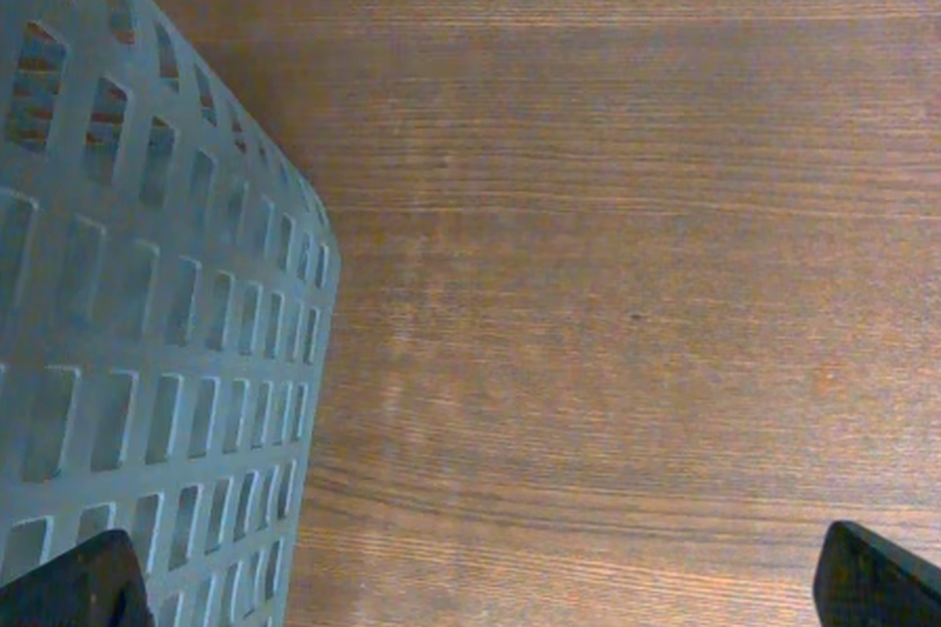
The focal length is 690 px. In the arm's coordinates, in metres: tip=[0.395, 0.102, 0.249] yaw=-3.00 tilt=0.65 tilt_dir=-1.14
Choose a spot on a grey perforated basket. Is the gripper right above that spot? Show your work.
Grey perforated basket: pixel (87, 360)
Where the gripper would land: (591, 471)
Gap right in the picture ≈ -0.114 m
Gap up in the picture ≈ 0.035 m
Picture right, in the arm's axes = (cos(yaw), sin(yaw)) = (cos(-3.00), sin(-3.00)) = (-0.990, -0.141)
Picture up, in the arm's axes = (-sin(yaw), cos(yaw)) = (0.141, -0.990)
Move = gap right · picture right + gap up · picture up = -0.114 · (-0.990, -0.141) + 0.035 · (0.141, -0.990) = (0.118, -0.019) m
New position = tip + move = (0.395, 0.102) + (0.118, -0.019) = (0.513, 0.083) m
Length of the move = √(0.118² + (-0.019)²) = 0.120 m
Lined up (within 0.02 m)? 0.120 ≥ 0.02, so no
